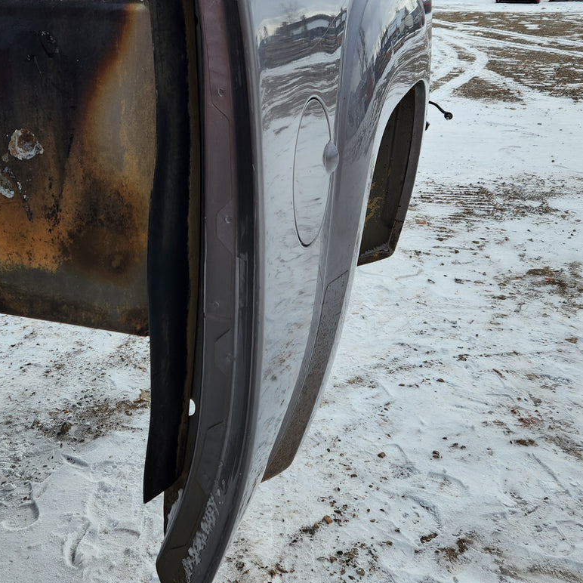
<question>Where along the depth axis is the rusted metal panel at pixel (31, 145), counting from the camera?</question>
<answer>116.3 centimetres</answer>
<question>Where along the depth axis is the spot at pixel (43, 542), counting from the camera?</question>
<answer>139.3 centimetres</answer>
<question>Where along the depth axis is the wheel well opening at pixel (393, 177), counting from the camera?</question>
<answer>194.9 centimetres</answer>
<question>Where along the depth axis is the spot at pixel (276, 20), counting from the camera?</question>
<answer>96.0 centimetres</answer>
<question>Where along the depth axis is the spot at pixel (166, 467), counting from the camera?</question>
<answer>106.4 centimetres</answer>
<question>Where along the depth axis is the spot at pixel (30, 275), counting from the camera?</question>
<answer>122.2 centimetres</answer>
